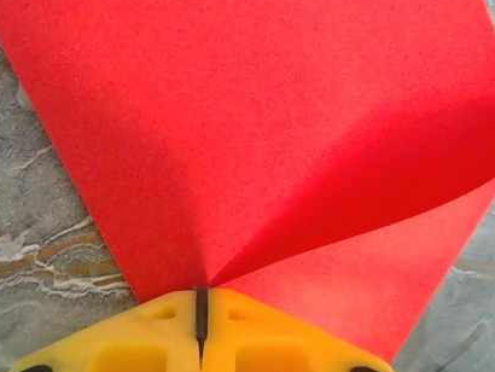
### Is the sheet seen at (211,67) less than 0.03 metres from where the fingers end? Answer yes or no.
no

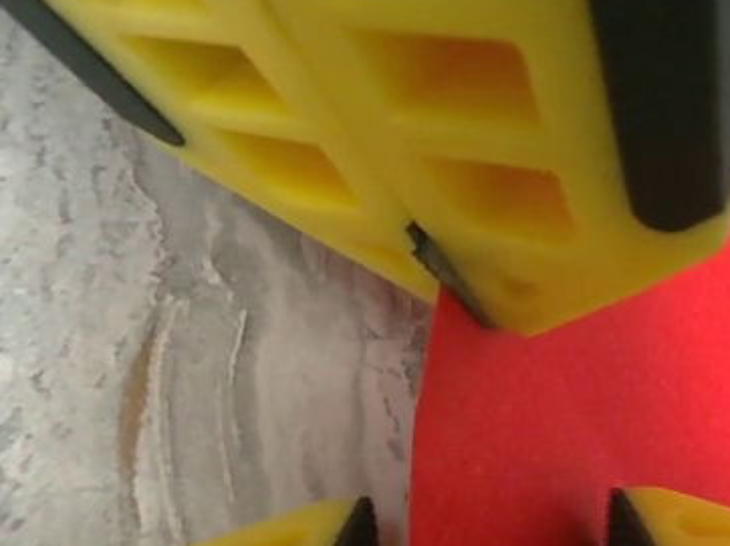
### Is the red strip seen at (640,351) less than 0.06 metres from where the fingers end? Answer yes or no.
yes

